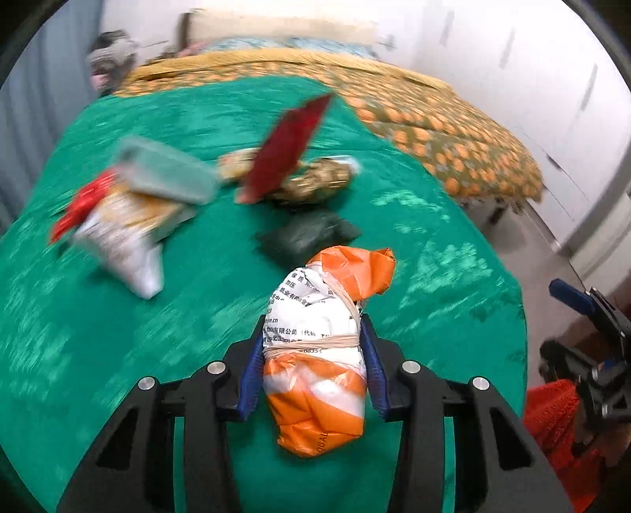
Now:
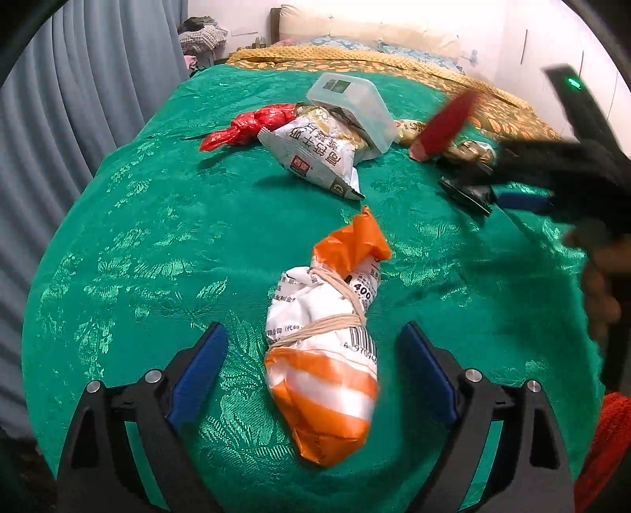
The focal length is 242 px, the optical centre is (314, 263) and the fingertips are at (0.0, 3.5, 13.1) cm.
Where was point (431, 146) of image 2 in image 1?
[260, 184]
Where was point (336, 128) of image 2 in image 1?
[129, 213]
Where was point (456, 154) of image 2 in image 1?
[288, 190]
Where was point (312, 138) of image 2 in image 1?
[99, 239]
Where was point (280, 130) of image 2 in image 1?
[80, 231]
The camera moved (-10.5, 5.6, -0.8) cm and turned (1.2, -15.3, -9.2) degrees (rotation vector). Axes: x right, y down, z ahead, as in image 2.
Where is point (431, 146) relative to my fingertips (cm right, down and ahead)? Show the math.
In image 1: (260, 184)
Lens distortion: too large to triangulate
Depth ≈ 20.5 cm
Right of the camera ≈ 11.9 cm
Down from the camera ≈ -11.9 cm
From the fingertips = (right, down, depth) - fingertips = (11.9, -11.9, 20.5) - (0.0, 3.5, 13.1) = (11.9, -15.4, 7.4) cm
If I closed now, would that point be between the fingertips? no
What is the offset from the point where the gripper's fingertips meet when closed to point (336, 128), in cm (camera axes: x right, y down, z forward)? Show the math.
In image 1: (129, 213)
Lens distortion: too large to triangulate
Depth ≈ 16.8 cm
Right of the camera ≈ 1.7 cm
Down from the camera ≈ -10.5 cm
From the fingertips = (right, down, depth) - fingertips = (1.7, -10.5, 16.8) - (0.0, 3.5, 13.1) = (1.7, -14.0, 3.7) cm
If I closed now, would that point be between the fingertips? no
